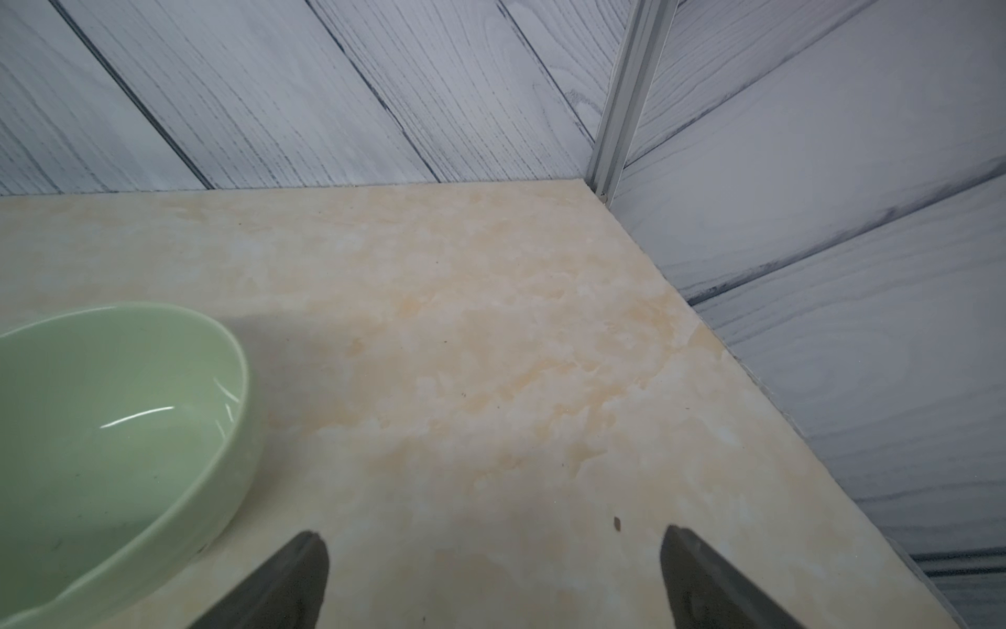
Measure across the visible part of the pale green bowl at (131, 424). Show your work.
True span ~ 10.5 cm
Edges: (131, 303), (131, 602)
Span in the image = 602 - 303 = 299 px
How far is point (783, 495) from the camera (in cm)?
19.4
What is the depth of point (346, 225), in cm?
30.9
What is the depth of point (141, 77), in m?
0.281
